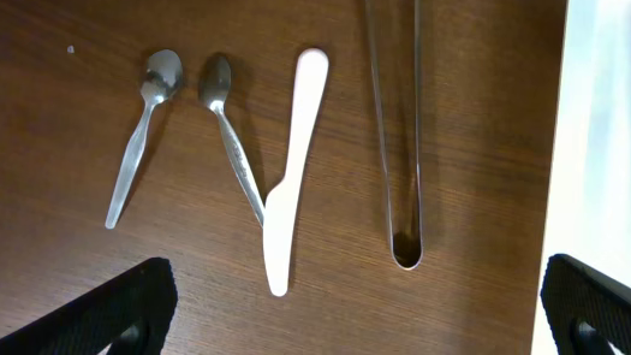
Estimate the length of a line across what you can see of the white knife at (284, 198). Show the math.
Physical size ≈ 17.0 cm
Edge pixels: (269, 284), (313, 48)
Size in pixels = sqrt((313 - 269)^2 + (284 - 48)^2) = 240 px
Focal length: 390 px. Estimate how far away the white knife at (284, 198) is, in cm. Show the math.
Distance from the camera = focal length * physical size / size in pixels = 390 * 17.0 / 240 = 27.6 cm
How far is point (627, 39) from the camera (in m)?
0.261
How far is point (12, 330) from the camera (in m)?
0.290
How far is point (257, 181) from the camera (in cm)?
28.0
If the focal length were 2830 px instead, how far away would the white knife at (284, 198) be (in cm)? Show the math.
Distance from the camera = focal length * physical size / size in pixels = 2830 * 17.0 / 240 = 200.5 cm
